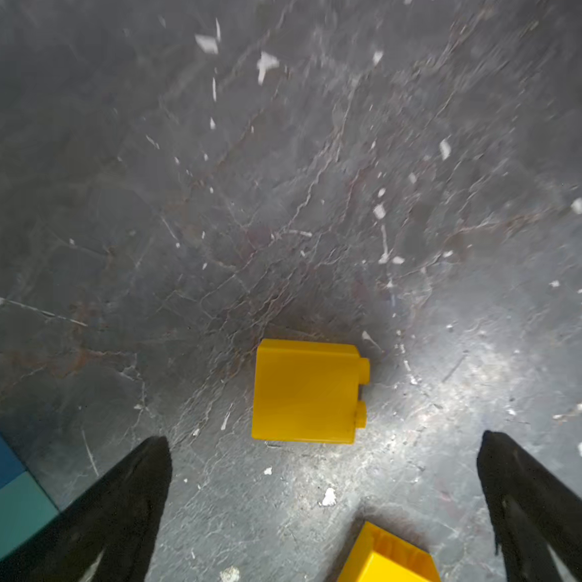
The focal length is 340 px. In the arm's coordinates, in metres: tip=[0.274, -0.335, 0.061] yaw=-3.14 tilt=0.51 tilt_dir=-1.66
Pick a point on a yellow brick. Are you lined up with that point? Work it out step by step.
Yellow brick: at (308, 392)
Where the gripper would land: (322, 421)
Error right in the image ≈ -0.005 m
Error up in the image ≈ 0.010 m
Image right, in the arm's axes = (cos(yaw), sin(yaw)) = (cos(-3.14), sin(-3.14)) = (-1.000, -0.002)
Image up, in the arm's axes = (-sin(yaw), cos(yaw)) = (0.002, -1.000)
Move = error right · image right + error up · image up = -0.005 · (-1.000, -0.002) + 0.010 · (0.002, -1.000) = (0.005, -0.010) m
Target = tip + move = (0.274, -0.335) + (0.005, -0.010) = (0.279, -0.345) m
Length of the move = √(0.005² + (-0.010)²) = 0.011 m
Lined up (within 0.02 m)? 0.011 < 0.02, so yes
